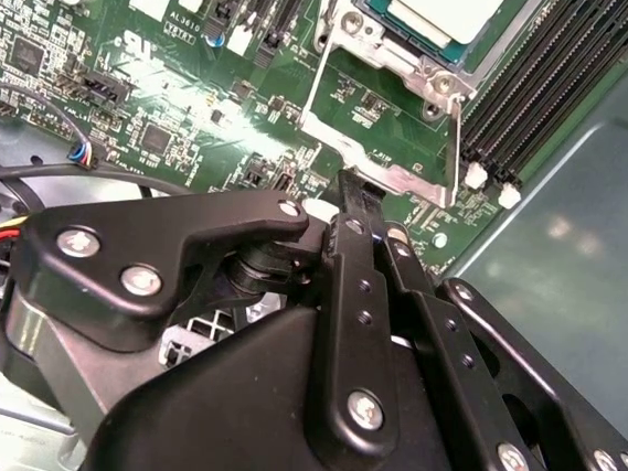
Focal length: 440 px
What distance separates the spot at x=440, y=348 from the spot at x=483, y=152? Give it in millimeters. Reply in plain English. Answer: In the real scene, the spot at x=440, y=348 and the spot at x=483, y=152 are separated by 137 mm, point to point.
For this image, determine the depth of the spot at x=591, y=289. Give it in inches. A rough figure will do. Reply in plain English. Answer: The range from the camera to the spot at x=591, y=289 is 6 in.
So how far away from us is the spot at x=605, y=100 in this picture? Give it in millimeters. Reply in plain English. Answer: The z-distance from the camera to the spot at x=605, y=100 is 189 mm.
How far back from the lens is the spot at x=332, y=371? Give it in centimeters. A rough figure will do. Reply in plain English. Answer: From the viewpoint of this photo, the spot at x=332, y=371 is 7 cm away.
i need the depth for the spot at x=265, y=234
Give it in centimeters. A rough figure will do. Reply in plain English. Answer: The spot at x=265, y=234 is at a depth of 10 cm.
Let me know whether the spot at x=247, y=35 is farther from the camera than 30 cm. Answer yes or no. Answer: No
